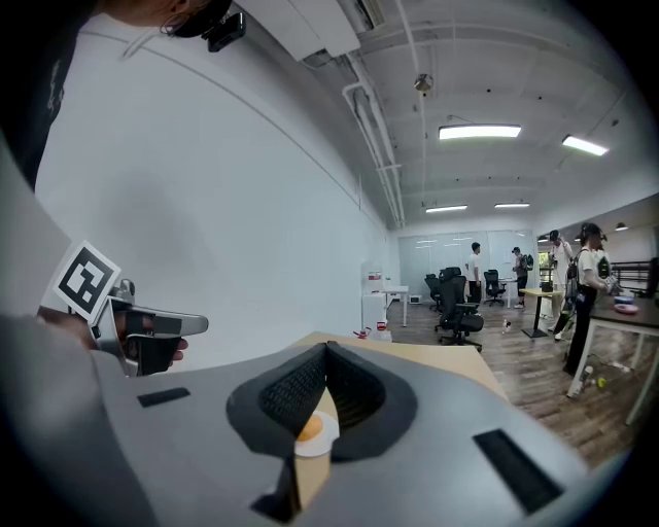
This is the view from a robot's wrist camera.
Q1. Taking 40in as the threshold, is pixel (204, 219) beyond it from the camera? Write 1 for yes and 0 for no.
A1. 0

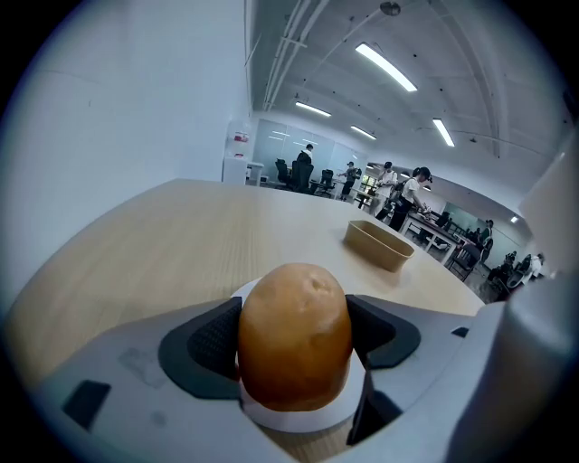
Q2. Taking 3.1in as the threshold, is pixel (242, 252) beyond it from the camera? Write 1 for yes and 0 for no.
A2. 1

